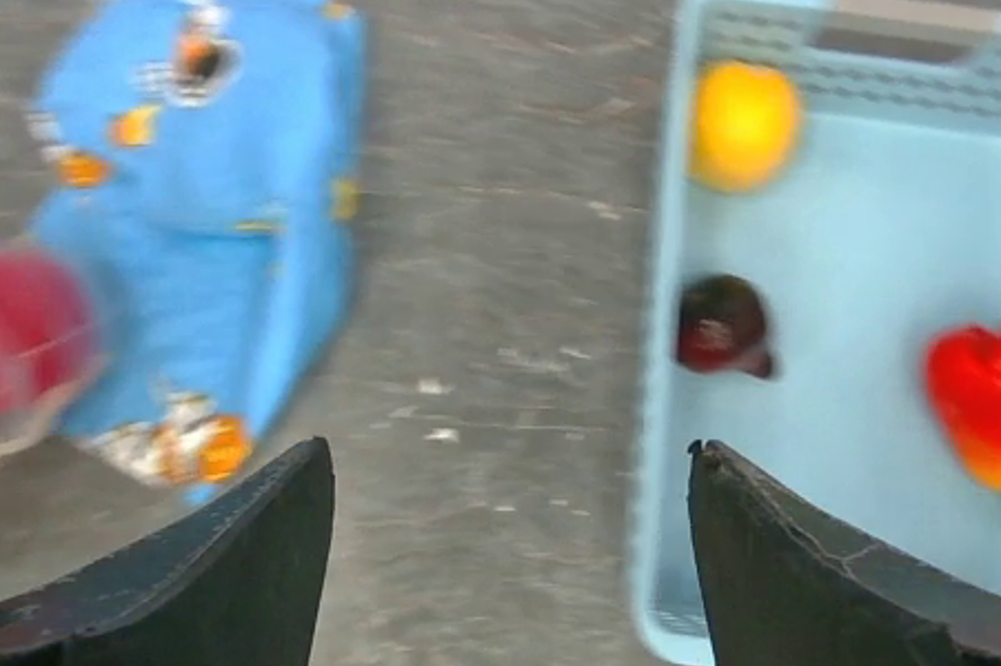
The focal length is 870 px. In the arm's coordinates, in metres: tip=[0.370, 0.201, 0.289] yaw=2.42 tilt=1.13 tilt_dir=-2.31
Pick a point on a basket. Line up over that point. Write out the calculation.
Basket: pixel (959, 185)
Spot straight below the gripper: (493, 523)
Gap right in the picture ≈ 0.249 m
Gap up in the picture ≈ 0.177 m
Picture right, in the arm's axes = (cos(yaw), sin(yaw)) = (cos(2.42), sin(2.42)) = (-0.751, 0.661)
Picture up, in the arm's axes = (-sin(yaw), cos(yaw)) = (-0.661, -0.751)
Move = gap right * picture right + gap up * picture up = 0.249 * (-0.751, 0.661) + 0.177 * (-0.661, -0.751) = (-0.304, 0.032) m
Goal = tip + move = (0.370, 0.201) + (-0.304, 0.032) = (0.066, 0.233) m
Distance to move = sqrt((-0.304)^2 + 0.032^2) = 0.306 m
Lined up before the move (within 0.02 m)? 0.306 >= 0.02, so no
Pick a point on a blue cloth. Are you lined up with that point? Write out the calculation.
Blue cloth: pixel (211, 238)
Spot straight below the gripper: (493, 523)
Gap right in the picture ≈ -0.139 m
Gap up in the picture ≈ 0.137 m
Picture right, in the arm's axes = (cos(yaw), sin(yaw)) = (cos(2.42), sin(2.42)) = (-0.751, 0.661)
Picture up, in the arm's axes = (-sin(yaw), cos(yaw)) = (-0.661, -0.751)
Move = gap right * picture right + gap up * picture up = -0.139 * (-0.751, 0.661) + 0.137 * (-0.661, -0.751) = (0.014, -0.195) m
Goal = tip + move = (0.370, 0.201) + (0.014, -0.195) = (0.384, 0.006) m
Distance to move = sqrt(0.014^2 + (-0.195)^2) = 0.196 m
Lined up (within 0.02 m)? 0.196 >= 0.02, so no
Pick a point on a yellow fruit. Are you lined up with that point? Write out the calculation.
Yellow fruit: pixel (744, 105)
Spot straight below the gripper: (493, 523)
Gap right in the picture ≈ 0.116 m
Gap up in the picture ≈ 0.189 m
Picture right, in the arm's axes = (cos(yaw), sin(yaw)) = (cos(2.42), sin(2.42)) = (-0.751, 0.661)
Picture up, in the arm's axes = (-sin(yaw), cos(yaw)) = (-0.661, -0.751)
Move = gap right * picture right + gap up * picture up = 0.116 * (-0.751, 0.661) + 0.189 * (-0.661, -0.751) = (-0.212, -0.065) m
Goal = tip + move = (0.370, 0.201) + (-0.212, -0.065) = (0.158, 0.136) m
Distance to move = sqrt((-0.212)^2 + (-0.065)^2) = 0.222 m
Lined up (within 0.02 m)? 0.222 >= 0.02, so no
